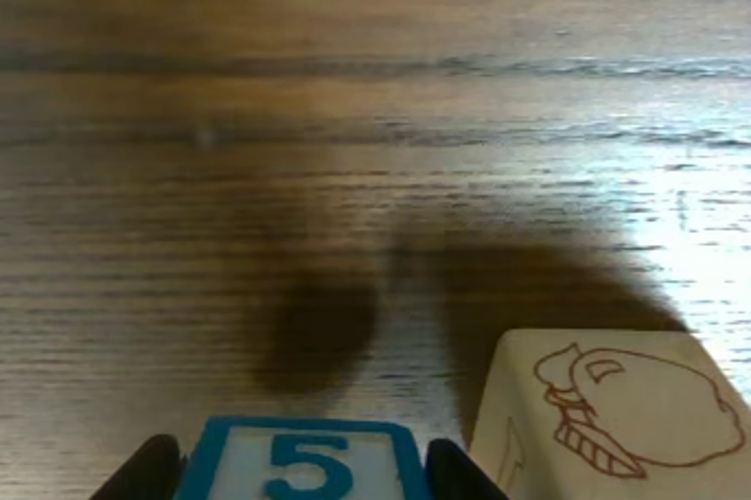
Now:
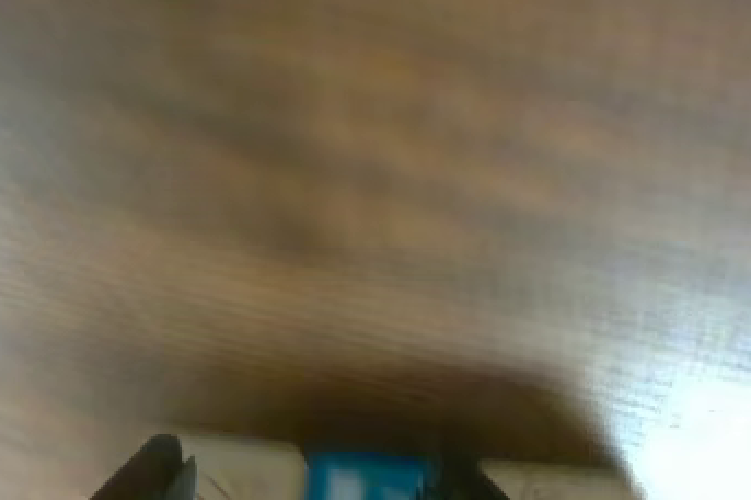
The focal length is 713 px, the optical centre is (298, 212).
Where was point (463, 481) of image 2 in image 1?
on the gripper
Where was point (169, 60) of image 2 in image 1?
out of view
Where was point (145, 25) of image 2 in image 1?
out of view
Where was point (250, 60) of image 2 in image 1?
out of view
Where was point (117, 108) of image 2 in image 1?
out of view
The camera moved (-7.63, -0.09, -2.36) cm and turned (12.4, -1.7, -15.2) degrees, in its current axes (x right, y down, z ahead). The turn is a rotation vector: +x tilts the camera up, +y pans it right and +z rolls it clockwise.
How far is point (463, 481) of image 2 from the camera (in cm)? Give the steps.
Match in image 1: it moves with the camera, so can't triangulate
Depth ≈ 7.8 cm
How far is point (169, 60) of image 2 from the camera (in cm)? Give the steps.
Match in image 1: out of view, so can't triangulate
Depth ≈ 11.4 cm
